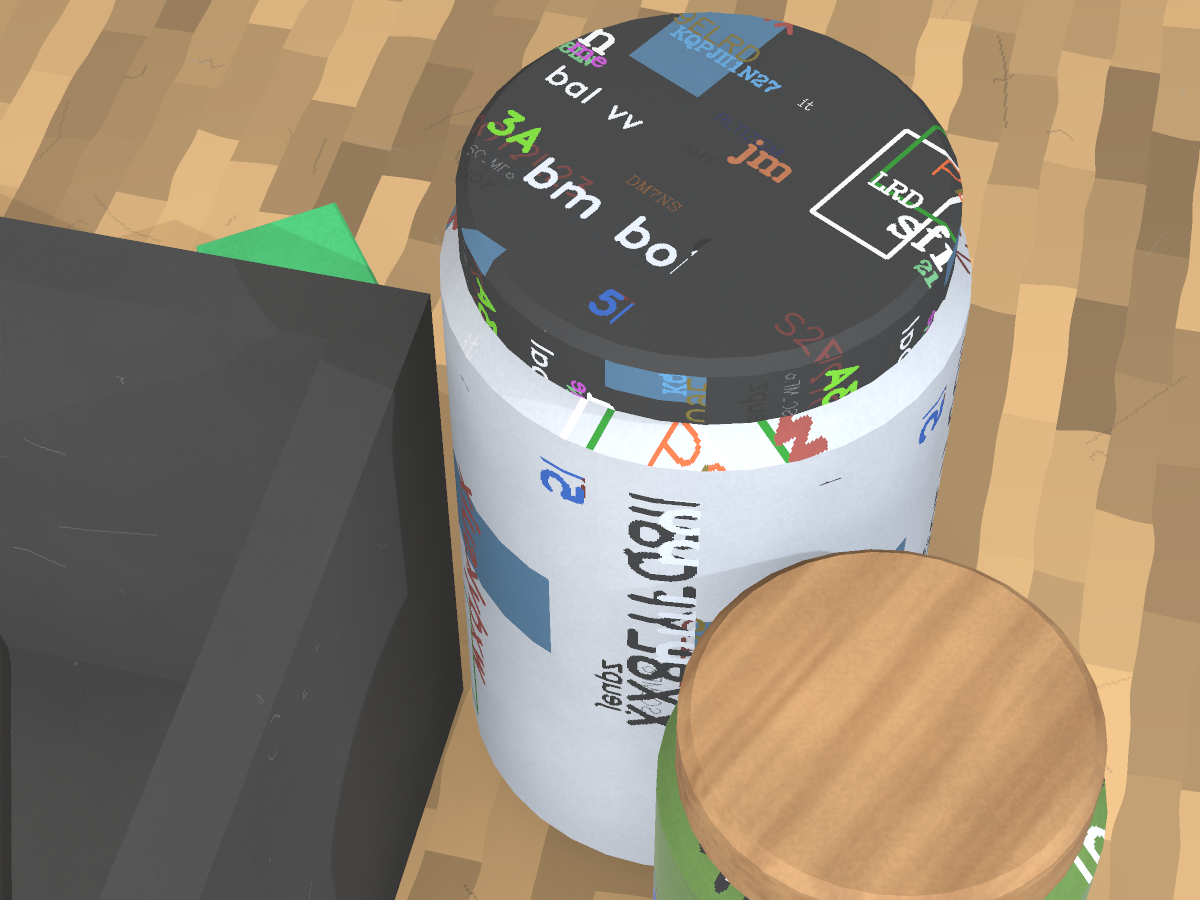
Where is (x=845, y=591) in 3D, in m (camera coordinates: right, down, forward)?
(0.038, 0.022, 0.384)

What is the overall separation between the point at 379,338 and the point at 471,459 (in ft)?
0.084

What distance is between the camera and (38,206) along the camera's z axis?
0.589m

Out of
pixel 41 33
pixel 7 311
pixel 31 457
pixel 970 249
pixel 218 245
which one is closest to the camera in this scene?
pixel 7 311

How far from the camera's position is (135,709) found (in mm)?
498

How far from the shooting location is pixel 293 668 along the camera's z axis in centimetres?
36.7

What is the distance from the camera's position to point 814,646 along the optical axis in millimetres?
378

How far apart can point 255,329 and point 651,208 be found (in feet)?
0.234

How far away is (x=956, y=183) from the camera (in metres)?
0.386

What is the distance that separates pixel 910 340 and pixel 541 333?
0.186 ft

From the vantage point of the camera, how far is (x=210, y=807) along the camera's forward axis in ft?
1.146

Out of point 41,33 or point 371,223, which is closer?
point 371,223

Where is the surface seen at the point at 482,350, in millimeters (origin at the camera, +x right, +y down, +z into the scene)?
(-18, -16, 388)

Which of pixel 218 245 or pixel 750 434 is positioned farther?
pixel 218 245

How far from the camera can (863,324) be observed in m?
0.367

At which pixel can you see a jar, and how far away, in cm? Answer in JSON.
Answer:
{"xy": [681, 370], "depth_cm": 36.3}

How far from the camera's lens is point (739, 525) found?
386 mm

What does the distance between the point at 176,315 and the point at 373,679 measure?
0.070 metres
